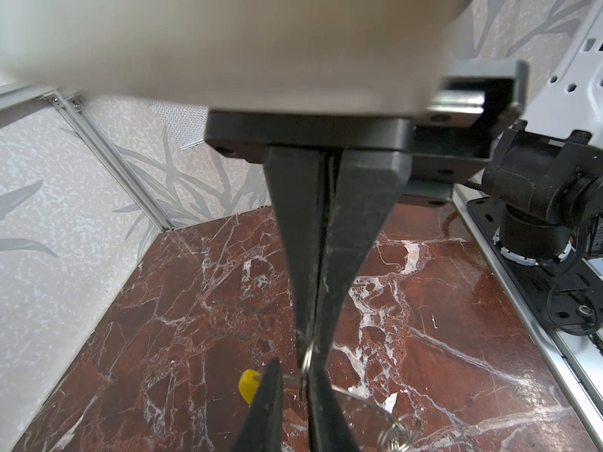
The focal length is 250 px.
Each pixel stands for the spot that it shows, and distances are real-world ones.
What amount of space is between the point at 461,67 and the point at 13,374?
688mm

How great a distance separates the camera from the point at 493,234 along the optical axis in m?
0.35

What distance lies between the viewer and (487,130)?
0.272 ft

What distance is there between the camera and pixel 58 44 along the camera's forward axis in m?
0.04

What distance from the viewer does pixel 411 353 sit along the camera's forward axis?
29.3 centimetres

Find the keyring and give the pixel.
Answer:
(307, 358)

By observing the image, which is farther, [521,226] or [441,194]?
[521,226]

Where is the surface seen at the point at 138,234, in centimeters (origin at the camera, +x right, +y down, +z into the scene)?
(-45.2, 2.3, 68.8)

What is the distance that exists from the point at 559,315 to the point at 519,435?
122 mm

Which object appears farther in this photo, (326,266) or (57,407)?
(57,407)

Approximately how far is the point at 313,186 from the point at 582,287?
1.143 feet

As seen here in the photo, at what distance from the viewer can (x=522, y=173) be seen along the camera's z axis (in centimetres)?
24.8

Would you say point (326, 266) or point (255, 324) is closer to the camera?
point (326, 266)

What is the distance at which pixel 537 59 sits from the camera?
1.548 ft

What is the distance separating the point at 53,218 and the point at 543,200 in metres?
0.79

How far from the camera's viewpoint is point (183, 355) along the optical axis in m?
0.39

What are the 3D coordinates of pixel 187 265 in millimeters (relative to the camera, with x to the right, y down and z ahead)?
(-254, 82, 557)

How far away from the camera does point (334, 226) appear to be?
3.19 inches
